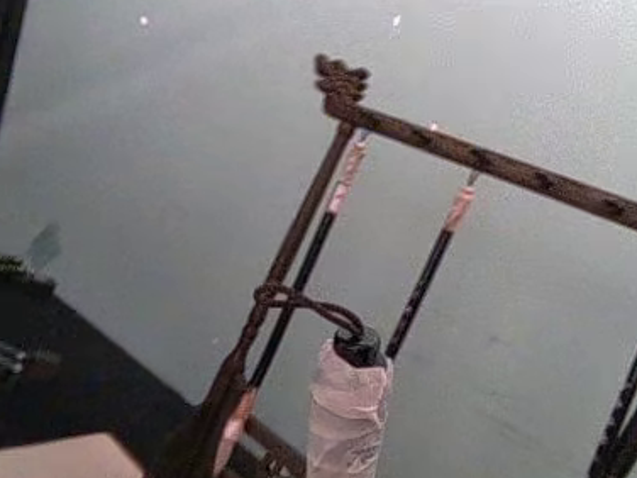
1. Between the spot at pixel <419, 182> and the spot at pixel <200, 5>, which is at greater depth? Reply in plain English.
Farther: the spot at pixel <200, 5>
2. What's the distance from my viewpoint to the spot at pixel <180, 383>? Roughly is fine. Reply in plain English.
I'd estimate 744 mm.
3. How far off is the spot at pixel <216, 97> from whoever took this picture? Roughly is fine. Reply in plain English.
762 mm.
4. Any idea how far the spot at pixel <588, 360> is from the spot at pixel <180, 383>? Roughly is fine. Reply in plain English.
Approximately 436 mm.
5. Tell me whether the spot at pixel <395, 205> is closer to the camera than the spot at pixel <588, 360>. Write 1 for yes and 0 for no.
0
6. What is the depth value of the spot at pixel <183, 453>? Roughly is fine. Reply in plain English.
It's roughly 489 mm from the lens.
